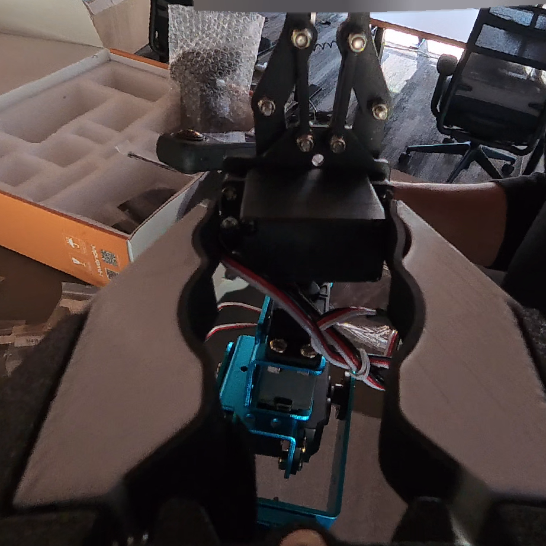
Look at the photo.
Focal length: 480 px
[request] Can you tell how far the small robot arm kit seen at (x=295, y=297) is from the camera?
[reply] 0.142m.
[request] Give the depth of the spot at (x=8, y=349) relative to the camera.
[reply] 0.449m.
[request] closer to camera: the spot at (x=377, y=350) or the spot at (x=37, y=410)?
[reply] The spot at (x=37, y=410).
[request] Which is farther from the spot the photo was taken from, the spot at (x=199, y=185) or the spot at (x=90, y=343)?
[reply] The spot at (x=199, y=185).
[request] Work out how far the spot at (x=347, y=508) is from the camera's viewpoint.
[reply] 0.372m.
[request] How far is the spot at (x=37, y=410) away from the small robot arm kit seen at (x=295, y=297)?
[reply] 0.080m.
